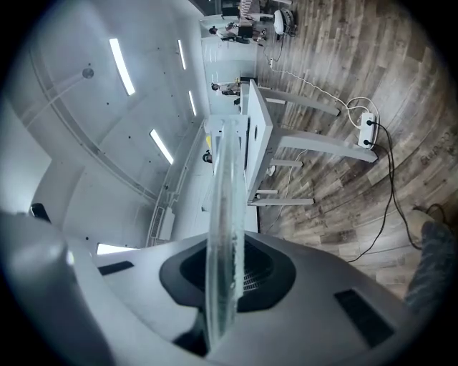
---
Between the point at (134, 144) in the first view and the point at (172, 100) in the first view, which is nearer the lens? point at (134, 144) in the first view
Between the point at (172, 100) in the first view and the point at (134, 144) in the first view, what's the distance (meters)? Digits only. 2.51
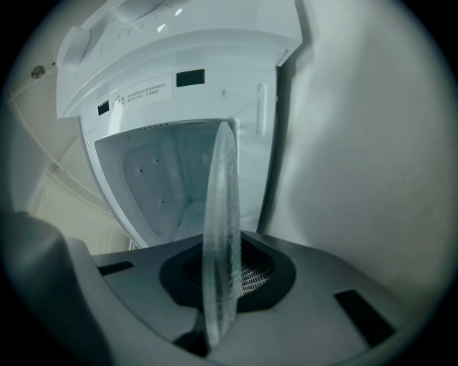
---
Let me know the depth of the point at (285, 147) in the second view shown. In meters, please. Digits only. 0.09
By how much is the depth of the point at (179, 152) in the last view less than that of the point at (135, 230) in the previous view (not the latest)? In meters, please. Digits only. 1.84
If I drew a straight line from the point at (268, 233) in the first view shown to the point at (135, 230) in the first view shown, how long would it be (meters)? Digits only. 3.41
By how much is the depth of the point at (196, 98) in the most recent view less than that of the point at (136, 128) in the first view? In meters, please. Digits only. 2.16
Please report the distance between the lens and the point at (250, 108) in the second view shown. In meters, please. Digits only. 0.07
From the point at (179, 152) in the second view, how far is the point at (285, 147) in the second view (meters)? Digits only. 0.33
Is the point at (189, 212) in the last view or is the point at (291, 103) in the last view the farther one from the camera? point at (189, 212) in the last view
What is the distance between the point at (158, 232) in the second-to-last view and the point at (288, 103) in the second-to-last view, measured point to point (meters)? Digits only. 4.15
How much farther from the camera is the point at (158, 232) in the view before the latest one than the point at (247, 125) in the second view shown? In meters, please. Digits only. 2.48
